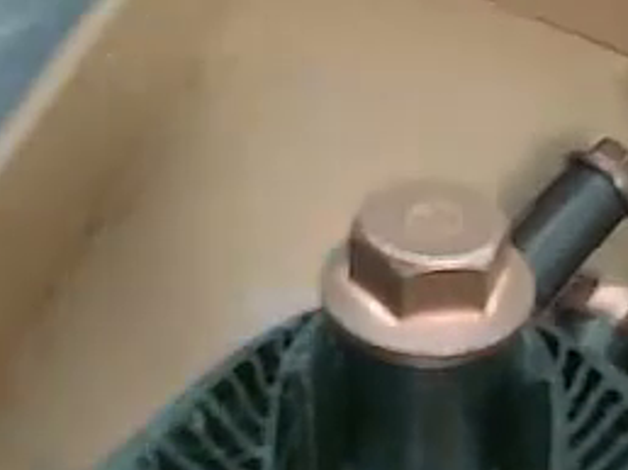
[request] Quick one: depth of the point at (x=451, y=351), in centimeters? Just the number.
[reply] 10.7
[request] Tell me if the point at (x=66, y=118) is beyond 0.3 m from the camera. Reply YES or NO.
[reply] NO
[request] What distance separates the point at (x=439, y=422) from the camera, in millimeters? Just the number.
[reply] 111
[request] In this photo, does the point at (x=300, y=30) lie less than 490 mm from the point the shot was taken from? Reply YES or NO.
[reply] YES
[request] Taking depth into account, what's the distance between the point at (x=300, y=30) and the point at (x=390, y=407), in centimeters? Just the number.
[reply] 17.7
